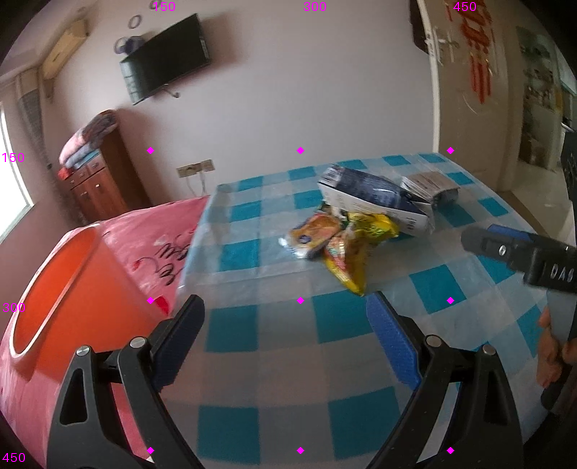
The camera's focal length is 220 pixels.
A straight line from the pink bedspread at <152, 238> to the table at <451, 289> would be 74 centimeters long.
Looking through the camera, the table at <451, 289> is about 19 centimeters away.
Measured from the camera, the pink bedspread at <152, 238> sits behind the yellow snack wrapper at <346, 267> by 39 centimeters.
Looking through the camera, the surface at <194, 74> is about 112 centimeters away.
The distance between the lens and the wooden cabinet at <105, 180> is 137 centimeters.
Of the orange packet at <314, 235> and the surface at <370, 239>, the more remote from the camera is the orange packet at <314, 235>.
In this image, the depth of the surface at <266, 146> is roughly 147 centimeters.
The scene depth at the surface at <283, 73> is 112 centimeters.
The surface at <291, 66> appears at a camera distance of 108 centimeters.
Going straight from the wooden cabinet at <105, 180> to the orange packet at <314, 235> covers 196 centimeters.
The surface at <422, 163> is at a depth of 44 centimeters.
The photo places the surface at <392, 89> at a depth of 108 centimeters.
